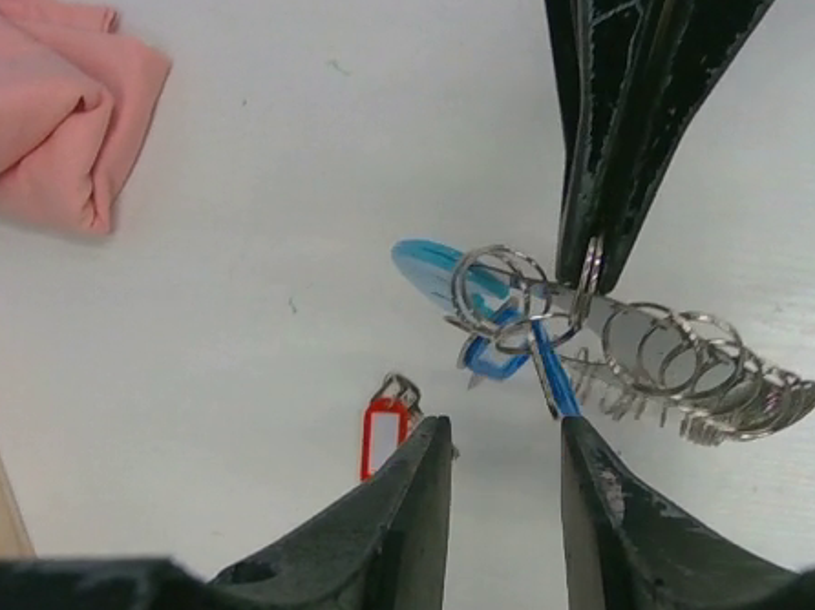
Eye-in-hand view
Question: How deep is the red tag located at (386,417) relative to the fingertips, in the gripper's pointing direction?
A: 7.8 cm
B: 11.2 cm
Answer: B

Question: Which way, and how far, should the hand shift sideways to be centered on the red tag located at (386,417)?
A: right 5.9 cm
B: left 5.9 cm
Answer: B

